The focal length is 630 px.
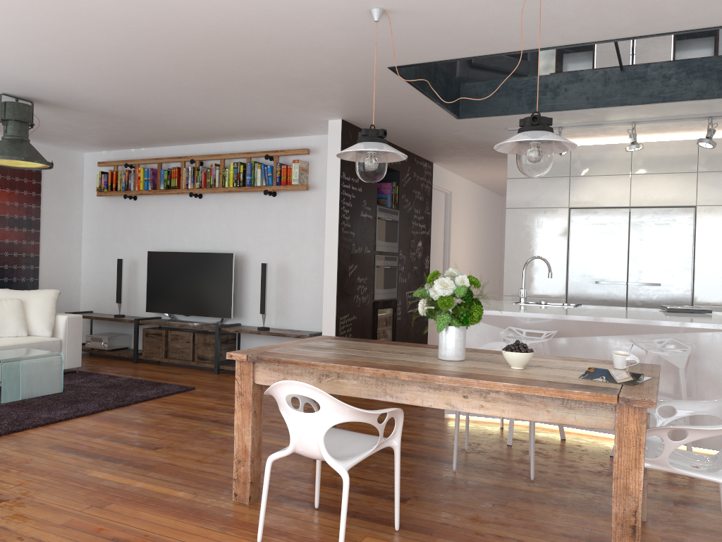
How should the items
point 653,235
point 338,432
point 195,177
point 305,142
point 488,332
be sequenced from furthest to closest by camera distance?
1. point 195,177
2. point 305,142
3. point 653,235
4. point 488,332
5. point 338,432

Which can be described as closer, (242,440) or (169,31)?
(242,440)

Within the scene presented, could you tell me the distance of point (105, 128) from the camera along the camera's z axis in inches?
254

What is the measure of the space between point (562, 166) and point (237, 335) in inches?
152

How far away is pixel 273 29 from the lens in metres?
3.56

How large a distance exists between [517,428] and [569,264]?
222 cm

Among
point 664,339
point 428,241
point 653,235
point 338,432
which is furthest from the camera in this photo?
point 428,241

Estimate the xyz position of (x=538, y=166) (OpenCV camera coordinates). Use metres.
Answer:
(0.80, -0.47, 2.81)

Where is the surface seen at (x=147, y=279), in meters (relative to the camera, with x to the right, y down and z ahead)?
(-2.46, 0.10, 7.20)

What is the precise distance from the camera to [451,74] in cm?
526

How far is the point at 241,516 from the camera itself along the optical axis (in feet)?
9.50

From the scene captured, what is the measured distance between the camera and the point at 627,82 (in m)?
4.91

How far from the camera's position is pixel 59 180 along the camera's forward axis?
25.1ft

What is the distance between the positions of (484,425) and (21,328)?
4.32m

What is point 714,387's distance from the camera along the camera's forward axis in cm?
404

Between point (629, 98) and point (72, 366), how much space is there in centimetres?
562

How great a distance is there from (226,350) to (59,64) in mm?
3374

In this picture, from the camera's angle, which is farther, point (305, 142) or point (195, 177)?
point (195, 177)

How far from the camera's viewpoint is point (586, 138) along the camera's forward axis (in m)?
6.21

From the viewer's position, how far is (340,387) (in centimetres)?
283

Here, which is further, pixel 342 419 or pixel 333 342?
pixel 333 342

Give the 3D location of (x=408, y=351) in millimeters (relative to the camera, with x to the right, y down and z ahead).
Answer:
(251, 422, 3298)

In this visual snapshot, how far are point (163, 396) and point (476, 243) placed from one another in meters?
5.86
